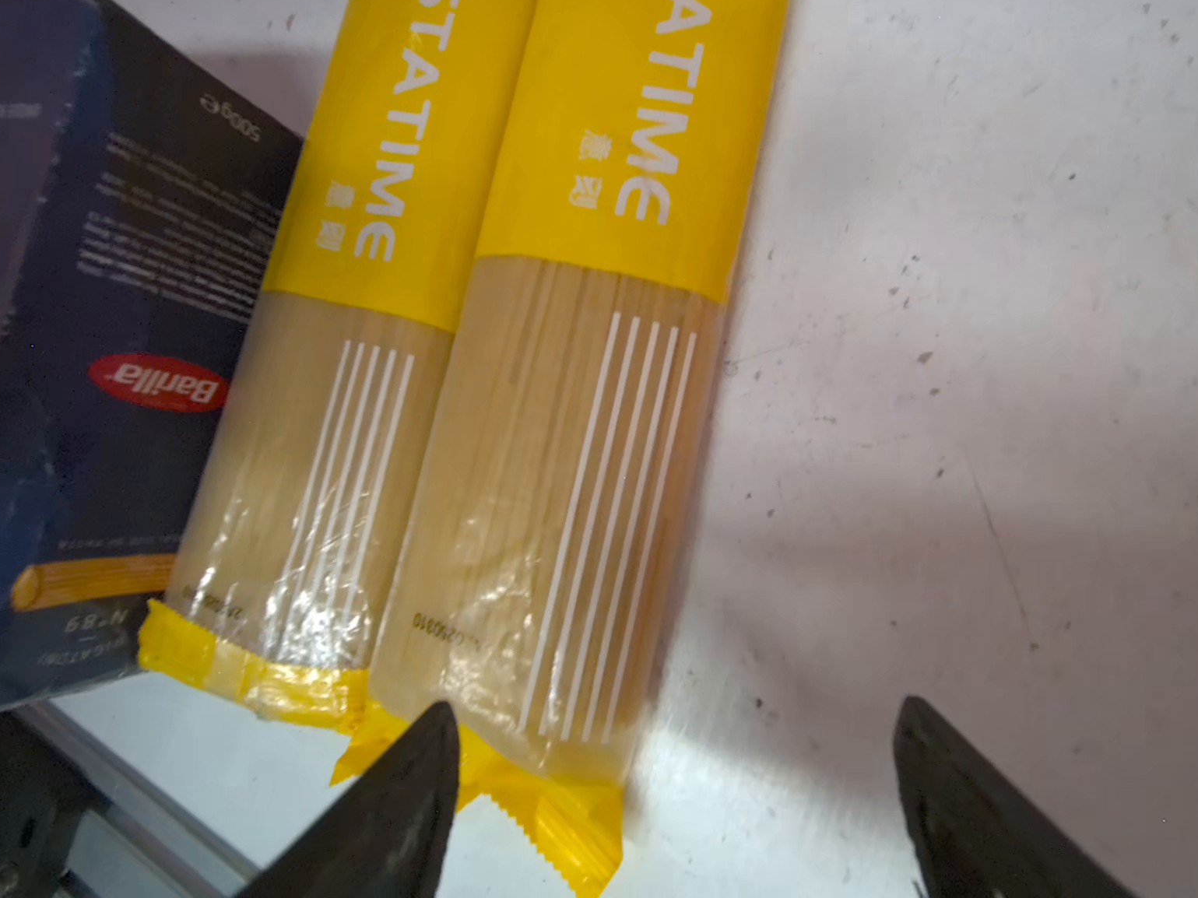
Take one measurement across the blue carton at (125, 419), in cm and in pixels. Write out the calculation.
True size ≈ 19.6 cm
Opposite edges: (125, 12), (125, 672)
Size in the image = 672 - 12 = 660 px
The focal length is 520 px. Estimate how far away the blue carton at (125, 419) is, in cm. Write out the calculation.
Distance = focal length × true size / size in the image = 520 × 19.6 / 660 = 15.4 cm
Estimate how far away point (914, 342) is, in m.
0.149
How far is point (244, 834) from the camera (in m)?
0.187
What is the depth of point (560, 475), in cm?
14.3
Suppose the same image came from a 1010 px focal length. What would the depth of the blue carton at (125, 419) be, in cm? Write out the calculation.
Distance = focal length × true size / size in the image = 1010 × 19.6 / 660 = 30.0 cm
